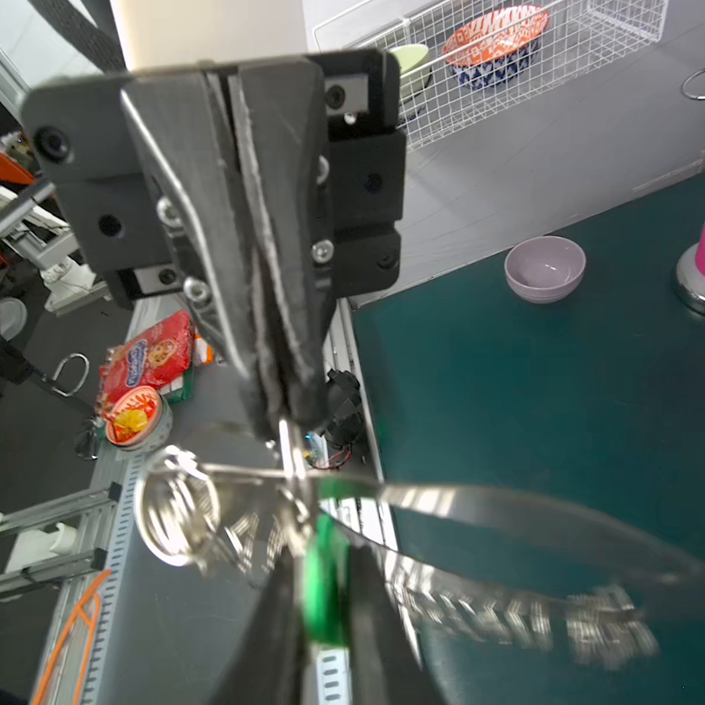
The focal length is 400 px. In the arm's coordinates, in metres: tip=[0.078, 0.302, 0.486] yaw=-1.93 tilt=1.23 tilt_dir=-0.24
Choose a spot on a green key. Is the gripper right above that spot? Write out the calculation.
Green key: pixel (321, 598)
Where the gripper would land: (465, 702)
Error right in the picture ≈ 0.003 m
Error up in the picture ≈ -0.008 m (measured in the arm's xy plane; from this camera angle, the point appears above the landing spot)
Picture right, in the arm's axes = (cos(yaw), sin(yaw)) = (cos(-1.93), sin(-1.93)) = (-0.352, -0.936)
Picture up, in the arm's axes = (-sin(yaw), cos(yaw)) = (0.936, -0.352)
Move = error right × picture right + error up × picture up = 0.003 × (-0.352, -0.936) + (-0.008) × (0.936, -0.352) = (-0.009, 0.000) m
Goal = tip + move = (0.078, 0.302) + (-0.009, 0.000) = (0.069, 0.302) m
Distance to move = √((-0.009)² + 0.000²) = 0.009 m
Lined up (within 0.02 m)? 0.009 < 0.02, so yes
